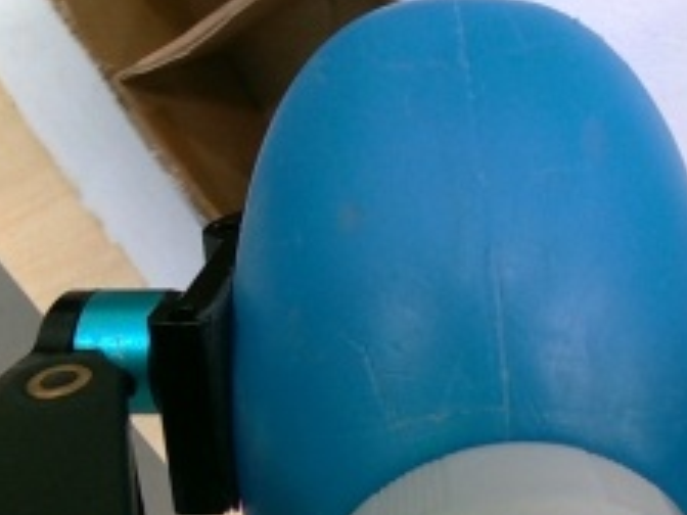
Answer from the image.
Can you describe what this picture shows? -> A smooth, scuffed blue object with a pale grey rounded part fills much of the view, next to a black and teal mechanical part, with a brown cardboard-like item behind.
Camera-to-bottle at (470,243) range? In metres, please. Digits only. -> 0.07
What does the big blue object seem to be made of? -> It seems to be made of smooth plastic.
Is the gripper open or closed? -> It's not clear, because only one side of what may be the gripper can be seen, at the left against the blue object.
